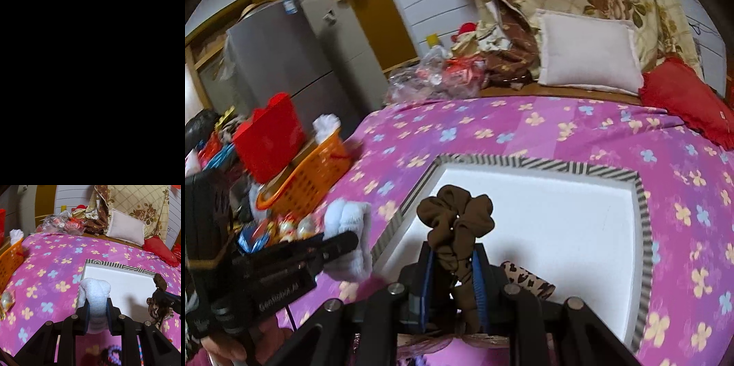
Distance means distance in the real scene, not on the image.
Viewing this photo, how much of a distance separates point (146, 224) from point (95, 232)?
630 millimetres

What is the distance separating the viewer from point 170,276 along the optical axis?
382mm

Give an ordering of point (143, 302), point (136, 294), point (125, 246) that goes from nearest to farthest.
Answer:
point (143, 302) < point (136, 294) < point (125, 246)

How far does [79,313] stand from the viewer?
0.287 feet

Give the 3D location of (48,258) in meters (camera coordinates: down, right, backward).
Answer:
(-0.081, -0.196, -0.362)

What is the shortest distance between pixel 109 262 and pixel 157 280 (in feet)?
0.691

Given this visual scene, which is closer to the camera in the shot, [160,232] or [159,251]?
[159,251]

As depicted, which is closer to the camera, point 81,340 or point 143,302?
point 81,340

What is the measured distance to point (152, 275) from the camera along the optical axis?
0.324m

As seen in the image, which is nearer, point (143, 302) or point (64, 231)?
point (143, 302)

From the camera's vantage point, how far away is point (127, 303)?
0.786ft

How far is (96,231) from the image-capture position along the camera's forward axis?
2.302ft

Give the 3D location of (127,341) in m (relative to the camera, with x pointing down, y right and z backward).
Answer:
(0.048, 0.025, -0.044)

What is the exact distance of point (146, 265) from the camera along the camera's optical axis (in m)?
0.410

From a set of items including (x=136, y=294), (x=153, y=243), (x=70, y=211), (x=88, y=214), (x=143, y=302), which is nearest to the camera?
(x=143, y=302)

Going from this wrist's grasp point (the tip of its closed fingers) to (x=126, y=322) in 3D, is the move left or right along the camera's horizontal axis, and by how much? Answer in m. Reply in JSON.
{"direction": "right", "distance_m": 0.020}

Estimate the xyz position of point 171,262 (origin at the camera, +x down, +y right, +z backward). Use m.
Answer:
(-0.125, 0.692, -0.485)

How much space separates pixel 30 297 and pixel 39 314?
0.069 m

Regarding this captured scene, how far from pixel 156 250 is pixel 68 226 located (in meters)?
0.801

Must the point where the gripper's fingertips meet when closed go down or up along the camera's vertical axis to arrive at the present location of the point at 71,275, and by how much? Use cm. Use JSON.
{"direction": "up", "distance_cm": 4.0}

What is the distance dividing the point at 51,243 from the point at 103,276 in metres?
0.393

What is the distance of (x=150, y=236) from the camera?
0.739 m

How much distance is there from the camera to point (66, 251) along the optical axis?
1.347 ft

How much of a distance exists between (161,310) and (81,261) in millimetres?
327

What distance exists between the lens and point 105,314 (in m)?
0.102

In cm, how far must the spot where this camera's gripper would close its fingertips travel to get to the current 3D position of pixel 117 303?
13.5

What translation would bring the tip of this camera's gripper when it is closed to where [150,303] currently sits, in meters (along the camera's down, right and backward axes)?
(0.017, 0.107, -0.005)
